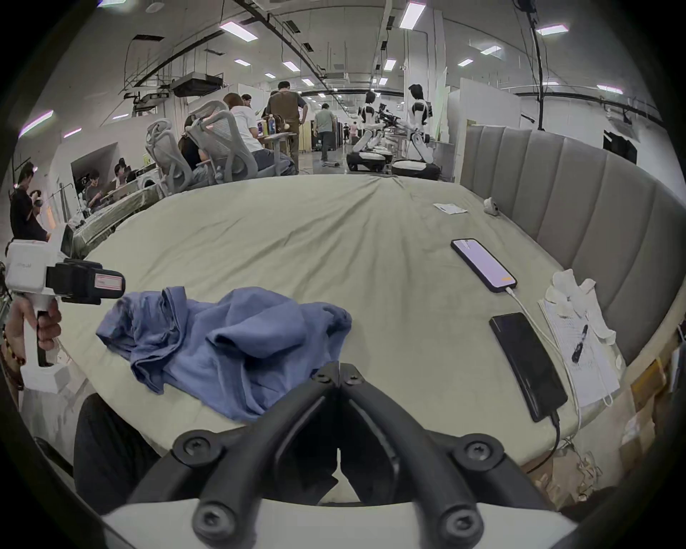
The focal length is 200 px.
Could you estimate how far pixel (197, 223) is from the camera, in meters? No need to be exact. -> Around 0.53 m.
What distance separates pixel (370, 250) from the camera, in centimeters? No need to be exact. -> Around 39 cm.
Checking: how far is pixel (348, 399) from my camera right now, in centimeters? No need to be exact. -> Around 7 cm.
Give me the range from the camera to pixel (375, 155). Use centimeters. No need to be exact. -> Around 327 cm.
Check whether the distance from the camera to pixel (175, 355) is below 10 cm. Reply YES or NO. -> NO.
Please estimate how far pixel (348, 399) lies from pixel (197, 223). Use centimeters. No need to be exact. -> Around 69 cm.
